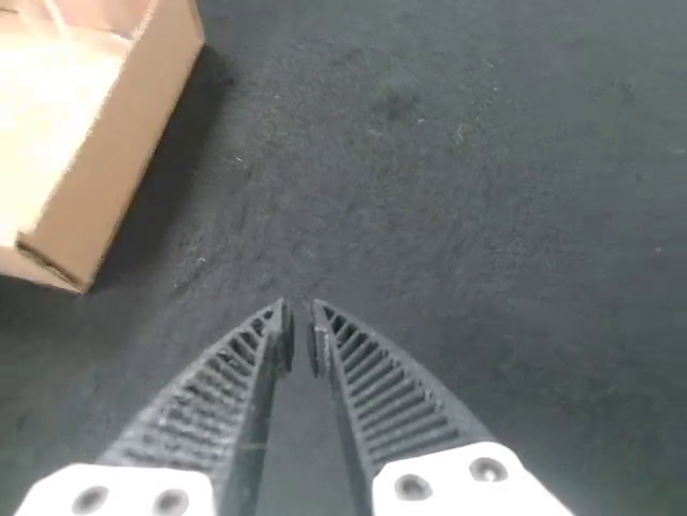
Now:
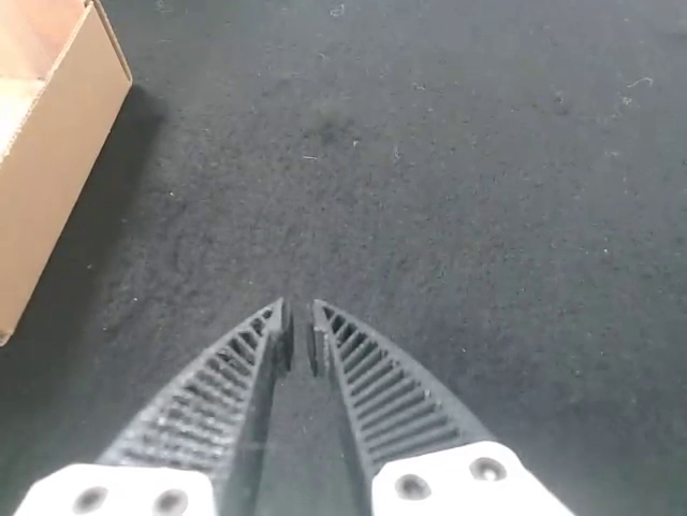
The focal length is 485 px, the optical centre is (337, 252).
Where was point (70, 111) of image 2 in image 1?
[151, 74]
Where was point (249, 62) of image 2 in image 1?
[319, 26]
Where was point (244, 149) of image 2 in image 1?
[310, 119]
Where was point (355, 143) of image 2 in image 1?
[421, 121]
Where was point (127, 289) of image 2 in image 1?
[195, 250]
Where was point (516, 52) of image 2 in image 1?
[594, 32]
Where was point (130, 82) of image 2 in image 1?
[202, 42]
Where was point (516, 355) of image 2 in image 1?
[558, 346]
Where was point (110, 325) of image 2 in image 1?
[183, 281]
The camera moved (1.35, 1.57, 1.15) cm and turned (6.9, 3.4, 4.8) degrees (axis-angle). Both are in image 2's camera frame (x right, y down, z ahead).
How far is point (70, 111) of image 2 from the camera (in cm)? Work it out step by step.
Match in image 1: (151, 74)
Lens distortion: small
Without the rotation = (151, 74) rotated by (-6.9, -3.4, -4.8) degrees = (112, 151)
Disparity in x = 112 - 70 = 42 px
Pixels from centre = 112 - 337 = -225 px
Depth = (focal length × move right - pixels from centre × move ahead) / disparity = (485 × 1.35 - (-225) × 1.15) / 42 = (654.75 - (-258.75)) / 42 = 913.5 / 42 = 21.8 cm
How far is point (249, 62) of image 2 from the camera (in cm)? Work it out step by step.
Match in image 1: (319, 26)
Lens distortion: small
Without the rotation = (319, 26) rotated by (-6.9, -3.4, -4.8) degrees = (276, 96)
Disparity in y = 96 - 62 = 34 px
Pixels from centre = 96 - 252 = -156 px
Depth = (focal length × move down - pixels from centre × move ahead) / disparity = (485 × 1.57 - (-156) × 1.15) / 34 = (761.45 - (-179.4)) / 34 = 940.85 / 34 = 27.7 cm
